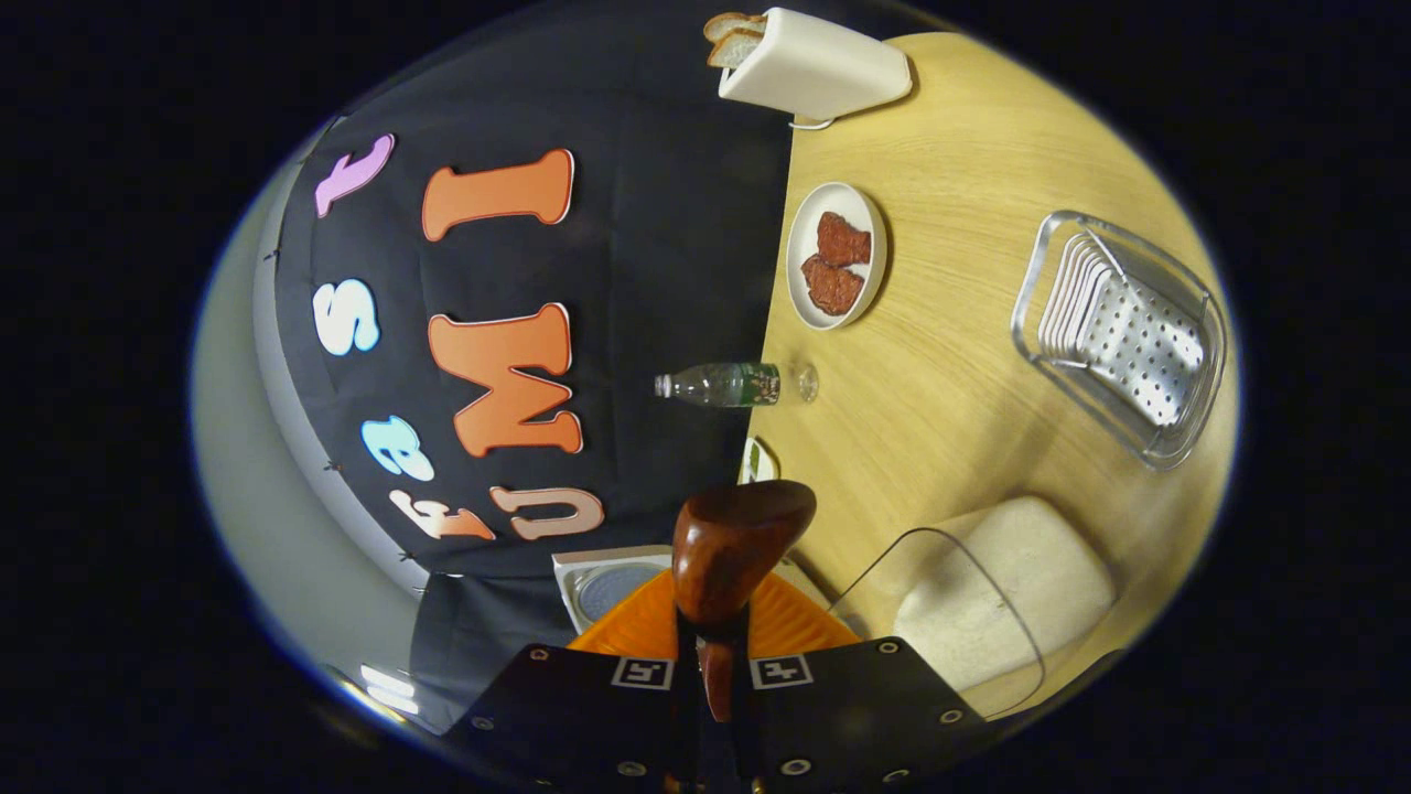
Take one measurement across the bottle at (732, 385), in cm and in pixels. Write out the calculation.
Physical span ≈ 21.0 cm
Opposite edges: (655, 385), (817, 385)
Span in the image = 817 - 655 = 162 px
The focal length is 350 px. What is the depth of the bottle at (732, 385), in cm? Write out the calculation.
Depth = focal length * physical span / span in the image = 350 * 21.0 / 162 = 45.4 cm
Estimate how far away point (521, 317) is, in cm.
54.8
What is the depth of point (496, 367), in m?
0.59
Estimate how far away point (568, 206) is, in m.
0.45
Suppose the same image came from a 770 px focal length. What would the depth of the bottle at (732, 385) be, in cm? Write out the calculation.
Depth = focal length * physical span / span in the image = 770 * 21.0 / 162 = 99.8 cm
